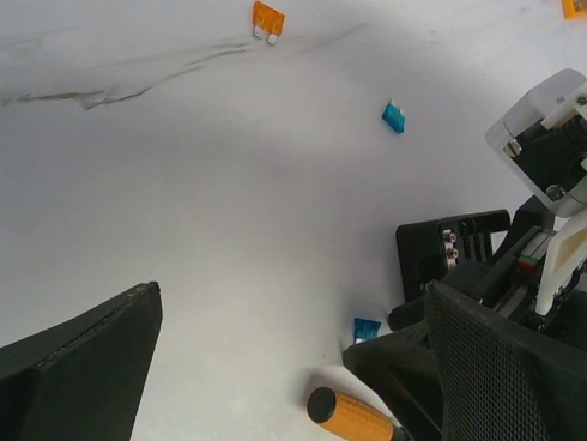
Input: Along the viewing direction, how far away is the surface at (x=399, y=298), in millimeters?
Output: Depth: 304 mm.
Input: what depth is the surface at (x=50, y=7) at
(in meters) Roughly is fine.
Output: Approximately 0.19 m.
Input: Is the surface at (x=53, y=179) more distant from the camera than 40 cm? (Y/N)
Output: N
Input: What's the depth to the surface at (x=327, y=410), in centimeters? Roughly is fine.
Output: Maybe 24 cm.
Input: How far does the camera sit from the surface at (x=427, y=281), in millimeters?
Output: 296 mm or so.
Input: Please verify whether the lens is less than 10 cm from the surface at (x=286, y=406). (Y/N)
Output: N
